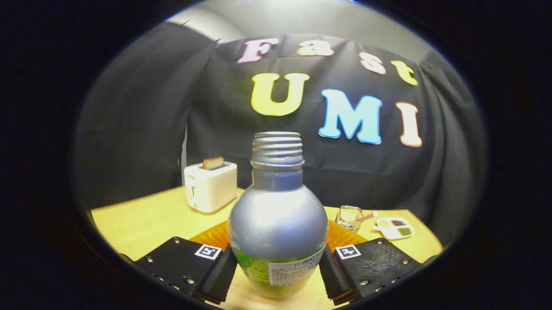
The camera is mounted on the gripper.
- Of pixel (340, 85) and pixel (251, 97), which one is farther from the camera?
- pixel (251, 97)
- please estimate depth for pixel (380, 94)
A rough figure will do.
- 55 cm
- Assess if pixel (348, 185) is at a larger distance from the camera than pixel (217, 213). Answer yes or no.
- yes
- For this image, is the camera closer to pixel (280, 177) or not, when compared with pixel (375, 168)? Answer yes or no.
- yes
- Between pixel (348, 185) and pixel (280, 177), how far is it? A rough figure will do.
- 67 cm
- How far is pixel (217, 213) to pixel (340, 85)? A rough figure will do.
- 90 cm
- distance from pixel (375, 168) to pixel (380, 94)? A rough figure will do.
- 48 cm
